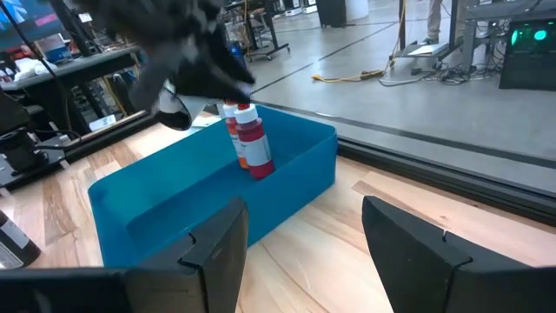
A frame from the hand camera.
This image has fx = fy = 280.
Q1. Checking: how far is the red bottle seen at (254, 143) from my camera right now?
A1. Approximately 0.360 metres.

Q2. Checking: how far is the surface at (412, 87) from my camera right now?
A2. Approximately 2.566 metres.

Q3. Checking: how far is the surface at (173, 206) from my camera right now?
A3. Approximately 0.379 metres.

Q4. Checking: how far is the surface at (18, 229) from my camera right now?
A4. Approximately 0.340 metres.

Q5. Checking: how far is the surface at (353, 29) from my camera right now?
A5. Approximately 4.899 metres.

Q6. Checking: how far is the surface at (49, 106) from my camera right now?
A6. Approximately 0.976 metres.

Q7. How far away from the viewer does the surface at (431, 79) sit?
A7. Approximately 2.612 metres.

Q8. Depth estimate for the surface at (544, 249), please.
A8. I'd estimate 0.217 metres.

